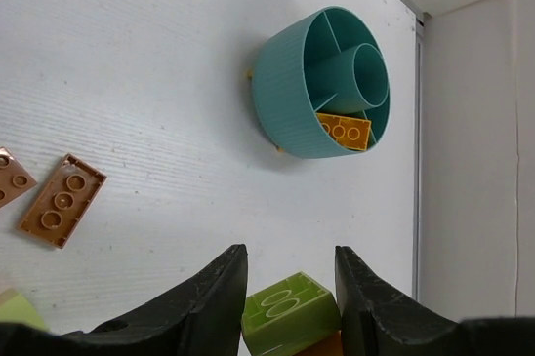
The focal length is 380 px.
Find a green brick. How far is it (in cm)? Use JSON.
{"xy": [292, 314], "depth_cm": 12.5}
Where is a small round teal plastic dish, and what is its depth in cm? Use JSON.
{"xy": [322, 65], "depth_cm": 38.5}
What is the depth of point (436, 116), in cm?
75.4
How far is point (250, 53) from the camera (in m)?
0.421
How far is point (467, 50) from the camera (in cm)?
72.4
